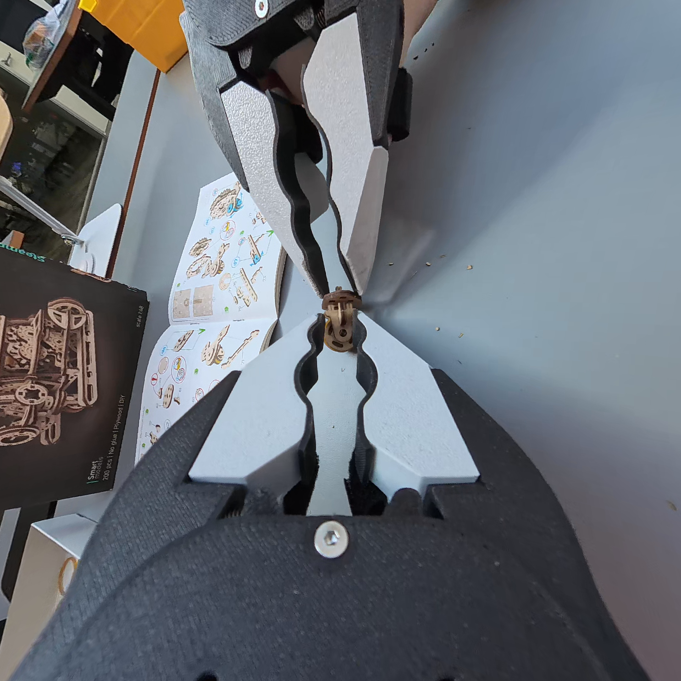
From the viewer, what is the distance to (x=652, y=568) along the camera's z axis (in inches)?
3.58

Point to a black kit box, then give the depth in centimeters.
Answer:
[62,368], 24.4 centimeters

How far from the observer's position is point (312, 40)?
123 millimetres

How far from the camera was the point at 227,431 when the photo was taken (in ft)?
0.244

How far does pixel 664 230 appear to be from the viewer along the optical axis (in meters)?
0.107

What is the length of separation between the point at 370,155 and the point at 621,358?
122 mm

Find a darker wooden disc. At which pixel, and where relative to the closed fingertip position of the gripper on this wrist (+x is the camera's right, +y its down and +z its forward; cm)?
[341, 298], offset (0.1, -0.8, -0.3)

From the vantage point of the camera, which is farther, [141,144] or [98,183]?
[98,183]

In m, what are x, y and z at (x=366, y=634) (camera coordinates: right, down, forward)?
(0.004, 0.041, 0.040)

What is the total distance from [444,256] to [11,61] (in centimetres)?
537.9

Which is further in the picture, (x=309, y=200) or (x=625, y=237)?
(x=309, y=200)

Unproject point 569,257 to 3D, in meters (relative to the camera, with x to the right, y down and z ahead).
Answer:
(0.097, -0.035, 0.122)

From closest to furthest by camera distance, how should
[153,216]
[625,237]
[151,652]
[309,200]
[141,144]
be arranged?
1. [151,652]
2. [625,237]
3. [309,200]
4. [153,216]
5. [141,144]

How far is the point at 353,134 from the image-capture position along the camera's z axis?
113 millimetres

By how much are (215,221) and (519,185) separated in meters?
0.250

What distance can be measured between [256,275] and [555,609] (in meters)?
0.216

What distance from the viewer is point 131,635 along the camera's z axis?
40 mm

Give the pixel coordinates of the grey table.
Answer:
(534, 258)

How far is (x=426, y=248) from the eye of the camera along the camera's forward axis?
15.7 centimetres

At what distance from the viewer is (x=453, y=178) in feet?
0.516
